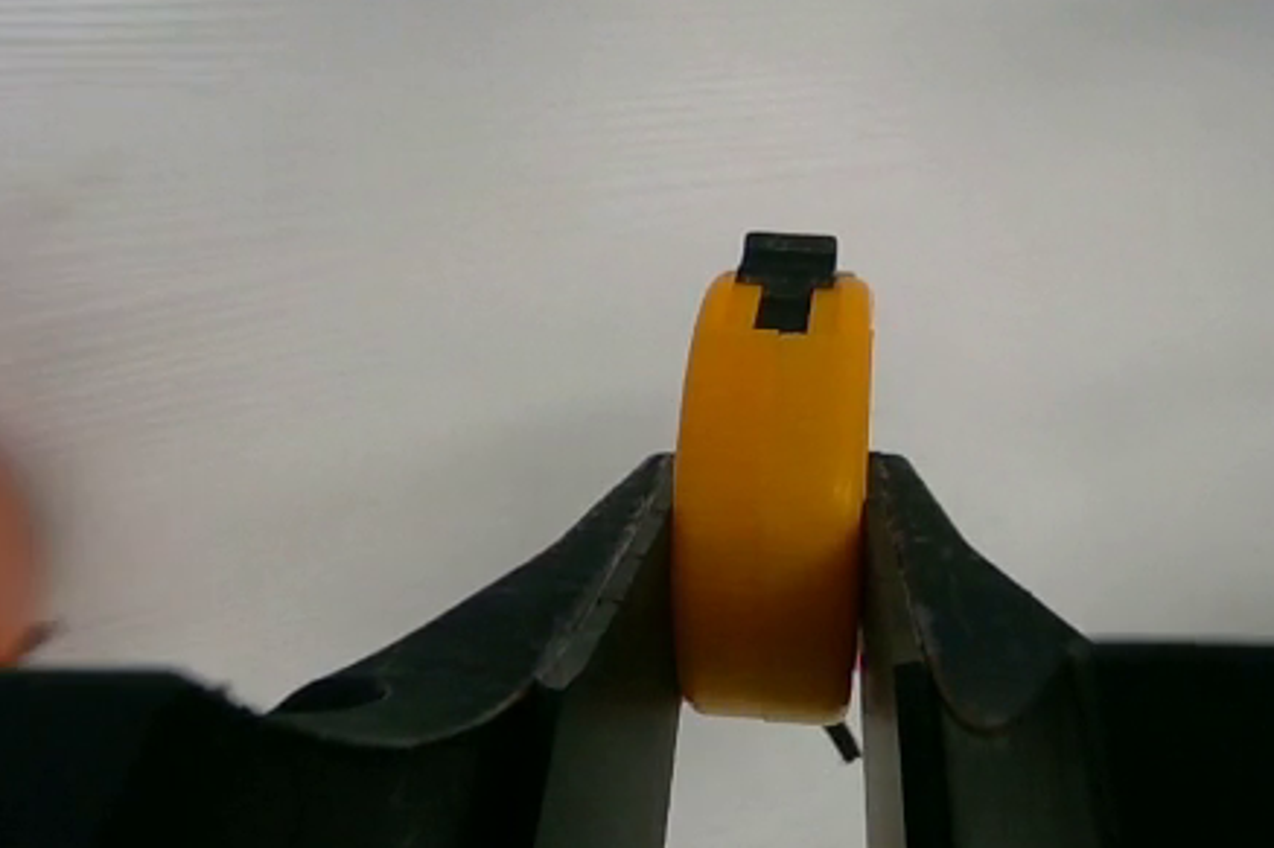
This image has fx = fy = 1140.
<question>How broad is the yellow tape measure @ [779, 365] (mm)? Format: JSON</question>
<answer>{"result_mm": 22}</answer>
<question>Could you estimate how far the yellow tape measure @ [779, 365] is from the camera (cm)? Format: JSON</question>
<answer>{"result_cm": 13.5}</answer>
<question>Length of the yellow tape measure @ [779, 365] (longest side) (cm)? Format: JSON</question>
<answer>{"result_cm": 6.1}</answer>
